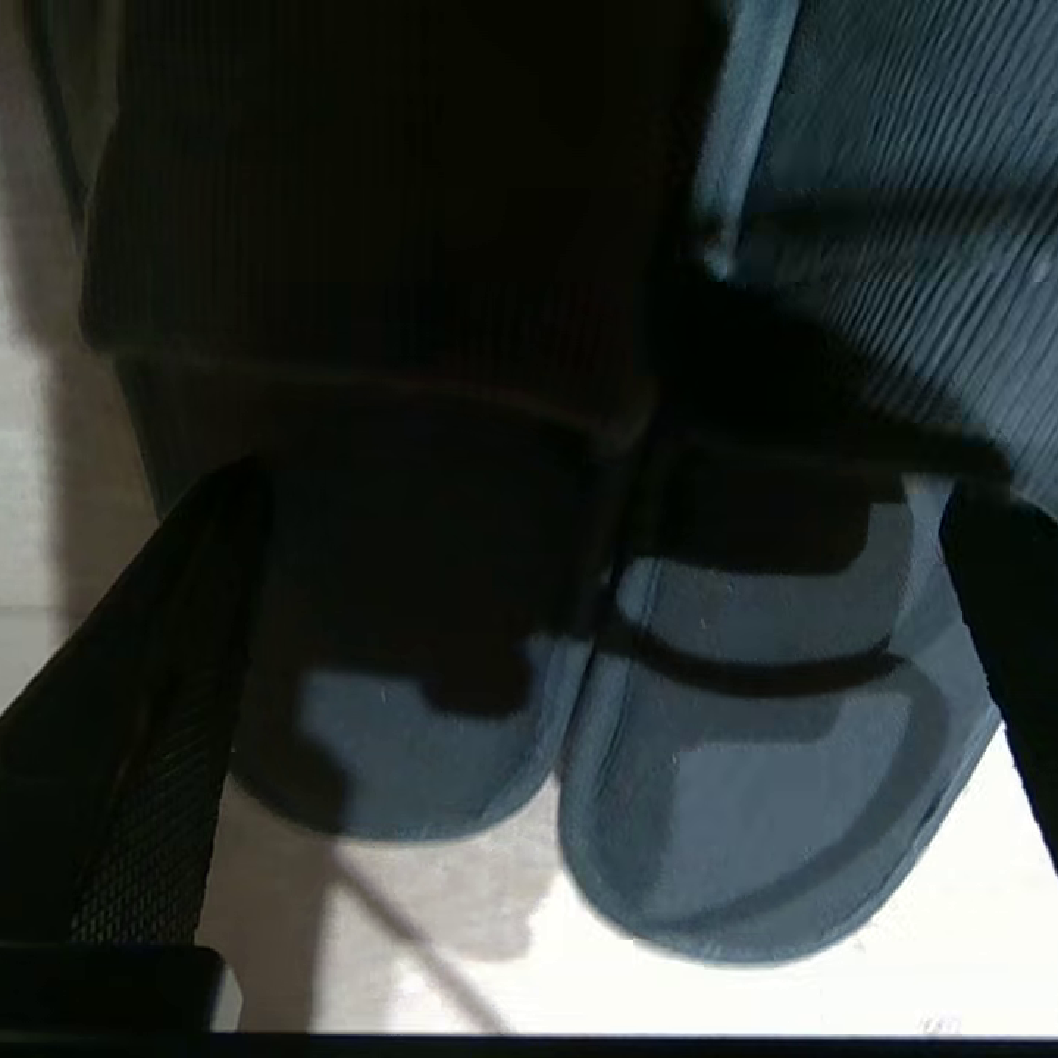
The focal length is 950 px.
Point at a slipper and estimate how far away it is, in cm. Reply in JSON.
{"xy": [783, 722], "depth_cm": 17.8}
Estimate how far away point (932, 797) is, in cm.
18.8
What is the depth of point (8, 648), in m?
0.189
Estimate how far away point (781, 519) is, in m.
0.154
